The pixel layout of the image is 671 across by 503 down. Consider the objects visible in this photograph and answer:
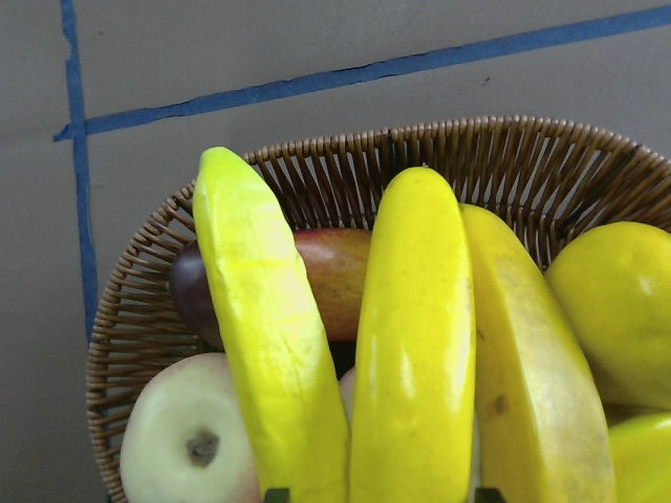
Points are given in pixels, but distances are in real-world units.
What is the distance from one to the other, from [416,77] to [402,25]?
0.101 ft

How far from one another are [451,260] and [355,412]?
6.2 cm

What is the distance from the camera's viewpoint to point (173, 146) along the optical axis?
0.287 meters

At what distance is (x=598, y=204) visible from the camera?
9.06 inches

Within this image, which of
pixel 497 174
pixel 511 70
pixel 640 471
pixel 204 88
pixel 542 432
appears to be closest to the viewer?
pixel 542 432

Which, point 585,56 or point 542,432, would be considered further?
point 585,56

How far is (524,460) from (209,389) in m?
0.120

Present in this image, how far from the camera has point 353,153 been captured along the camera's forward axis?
0.749 feet

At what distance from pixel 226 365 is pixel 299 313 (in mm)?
53

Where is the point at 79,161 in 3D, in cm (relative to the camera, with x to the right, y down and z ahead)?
(-15.8, -5.4, 29.6)

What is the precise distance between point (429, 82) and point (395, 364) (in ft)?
0.571

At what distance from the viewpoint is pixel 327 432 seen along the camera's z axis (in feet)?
0.547

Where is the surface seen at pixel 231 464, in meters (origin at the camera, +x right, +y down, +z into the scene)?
(-0.040, 0.082, 0.186)

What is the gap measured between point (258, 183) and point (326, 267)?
0.046 m

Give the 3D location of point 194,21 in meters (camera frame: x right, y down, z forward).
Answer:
(-0.085, -0.137, 0.290)

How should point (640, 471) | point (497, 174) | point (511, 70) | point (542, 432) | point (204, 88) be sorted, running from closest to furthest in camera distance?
point (542, 432) → point (640, 471) → point (497, 174) → point (511, 70) → point (204, 88)

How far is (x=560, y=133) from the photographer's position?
214 mm

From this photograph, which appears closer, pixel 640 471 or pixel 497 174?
pixel 640 471

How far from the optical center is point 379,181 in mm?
243

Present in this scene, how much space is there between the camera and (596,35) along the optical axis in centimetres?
25.6

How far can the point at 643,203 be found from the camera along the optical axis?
0.218 meters

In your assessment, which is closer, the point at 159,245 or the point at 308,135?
the point at 159,245

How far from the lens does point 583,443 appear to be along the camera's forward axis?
0.161m
